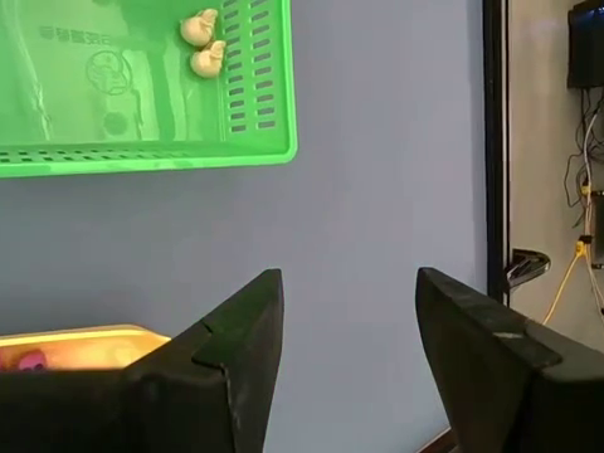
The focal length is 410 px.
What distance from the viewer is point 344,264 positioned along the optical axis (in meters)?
0.315

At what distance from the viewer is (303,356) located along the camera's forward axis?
298 mm

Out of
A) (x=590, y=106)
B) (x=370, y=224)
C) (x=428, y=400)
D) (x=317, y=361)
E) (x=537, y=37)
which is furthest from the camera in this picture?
(x=590, y=106)

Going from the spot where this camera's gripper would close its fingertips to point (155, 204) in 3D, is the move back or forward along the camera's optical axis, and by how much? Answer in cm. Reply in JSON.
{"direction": "forward", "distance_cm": 12.0}

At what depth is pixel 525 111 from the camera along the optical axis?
7.082 ft

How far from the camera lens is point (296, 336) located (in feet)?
0.961

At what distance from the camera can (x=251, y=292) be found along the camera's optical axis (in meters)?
0.089

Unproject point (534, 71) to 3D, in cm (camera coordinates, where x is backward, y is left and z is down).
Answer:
(-219.4, -126.9, -84.9)

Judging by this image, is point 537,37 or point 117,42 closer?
point 117,42

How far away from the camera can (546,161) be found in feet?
7.658

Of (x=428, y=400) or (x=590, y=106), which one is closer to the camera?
(x=428, y=400)

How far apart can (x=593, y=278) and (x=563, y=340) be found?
3451mm

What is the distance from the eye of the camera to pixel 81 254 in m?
0.209

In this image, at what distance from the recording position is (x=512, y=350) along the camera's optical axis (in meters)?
0.064

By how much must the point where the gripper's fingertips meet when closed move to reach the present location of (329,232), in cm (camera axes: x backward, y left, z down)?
(-19.5, -0.8, -1.4)

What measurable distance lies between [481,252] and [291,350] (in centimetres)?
24.6

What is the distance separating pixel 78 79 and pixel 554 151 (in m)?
2.742

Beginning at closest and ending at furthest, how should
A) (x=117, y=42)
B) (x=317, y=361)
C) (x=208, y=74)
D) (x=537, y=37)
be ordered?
(x=117, y=42) → (x=208, y=74) → (x=317, y=361) → (x=537, y=37)

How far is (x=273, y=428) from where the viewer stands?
0.287 meters

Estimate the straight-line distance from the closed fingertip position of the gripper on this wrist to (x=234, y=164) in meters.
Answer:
0.107

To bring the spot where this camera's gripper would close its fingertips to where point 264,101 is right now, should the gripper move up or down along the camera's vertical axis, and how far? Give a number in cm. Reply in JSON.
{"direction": "up", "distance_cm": 8.6}

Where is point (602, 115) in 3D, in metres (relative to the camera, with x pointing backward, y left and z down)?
(-2.737, -2.056, -0.762)

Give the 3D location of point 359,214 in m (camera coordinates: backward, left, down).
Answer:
(-0.320, -0.045, -0.009)

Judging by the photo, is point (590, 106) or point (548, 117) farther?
point (590, 106)

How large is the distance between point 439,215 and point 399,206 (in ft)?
0.188

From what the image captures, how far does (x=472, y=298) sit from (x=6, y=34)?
0.721ft

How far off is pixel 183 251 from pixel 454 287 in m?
0.182
